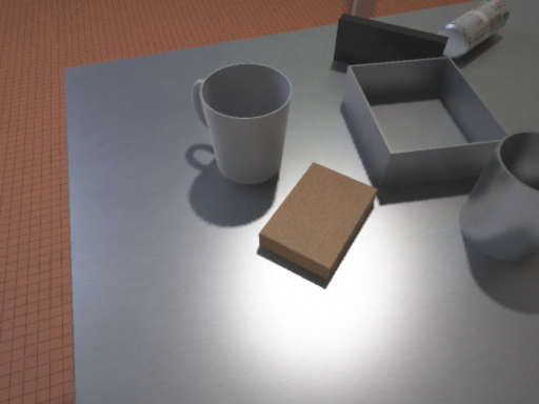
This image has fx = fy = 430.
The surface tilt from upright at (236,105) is 5°.
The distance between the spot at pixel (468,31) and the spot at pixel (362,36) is 0.165 m.
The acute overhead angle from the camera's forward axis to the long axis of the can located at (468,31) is 47°.
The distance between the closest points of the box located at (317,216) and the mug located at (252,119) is 0.036 m.
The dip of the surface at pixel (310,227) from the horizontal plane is 0°.
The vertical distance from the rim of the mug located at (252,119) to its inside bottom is 0.098 m.
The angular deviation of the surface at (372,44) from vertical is 0°.
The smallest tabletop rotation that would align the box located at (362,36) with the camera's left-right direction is 25°.
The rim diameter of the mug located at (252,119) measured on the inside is 0.094 m.
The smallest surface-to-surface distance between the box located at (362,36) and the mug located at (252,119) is 0.211 m.
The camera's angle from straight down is 39°.
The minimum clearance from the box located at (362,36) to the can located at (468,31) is 0.062 m.
